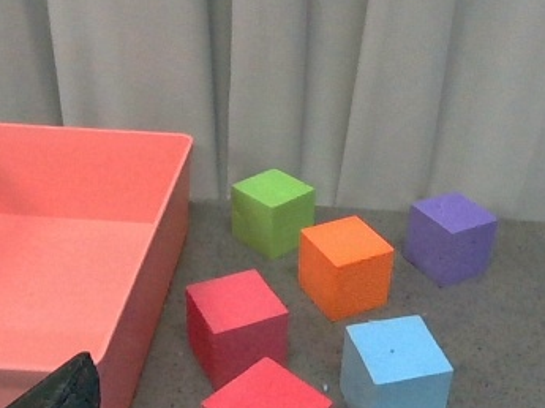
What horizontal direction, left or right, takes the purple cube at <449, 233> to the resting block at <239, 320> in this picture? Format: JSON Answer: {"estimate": "left"}
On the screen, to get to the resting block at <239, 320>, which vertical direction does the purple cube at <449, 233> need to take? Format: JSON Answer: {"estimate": "down"}
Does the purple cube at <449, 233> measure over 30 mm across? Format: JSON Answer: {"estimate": true}
